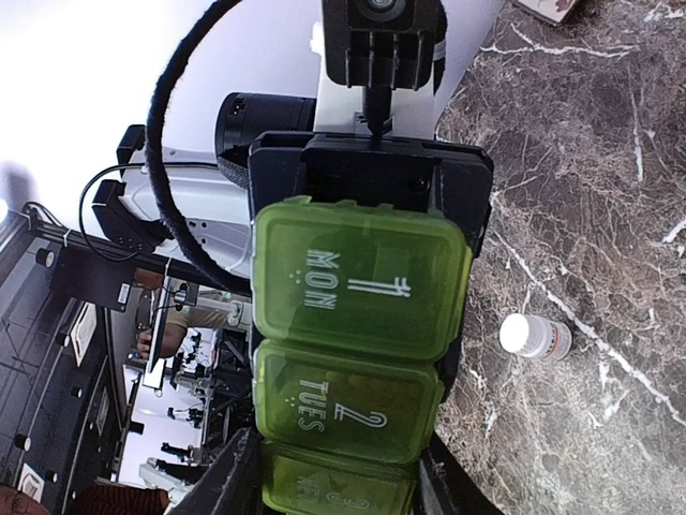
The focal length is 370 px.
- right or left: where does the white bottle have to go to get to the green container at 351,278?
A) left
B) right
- A)
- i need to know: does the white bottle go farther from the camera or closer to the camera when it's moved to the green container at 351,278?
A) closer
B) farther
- A)
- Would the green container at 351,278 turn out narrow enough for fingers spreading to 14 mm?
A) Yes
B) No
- B)
